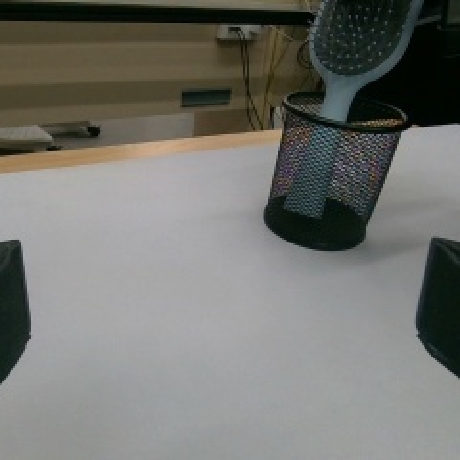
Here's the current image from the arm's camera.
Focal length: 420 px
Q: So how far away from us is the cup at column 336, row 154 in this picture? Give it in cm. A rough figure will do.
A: 28cm
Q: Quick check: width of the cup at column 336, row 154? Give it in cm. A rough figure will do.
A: 8cm
